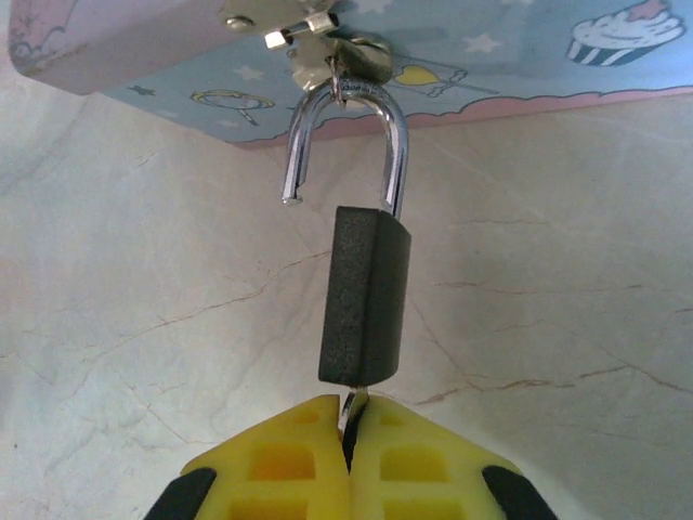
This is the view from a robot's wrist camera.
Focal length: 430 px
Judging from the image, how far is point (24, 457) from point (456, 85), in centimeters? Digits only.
31.4

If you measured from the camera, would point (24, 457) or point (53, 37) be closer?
point (53, 37)

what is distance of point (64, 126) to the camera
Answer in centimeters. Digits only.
26.0

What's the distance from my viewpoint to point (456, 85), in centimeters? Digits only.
9.6

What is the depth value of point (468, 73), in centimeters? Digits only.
9.0

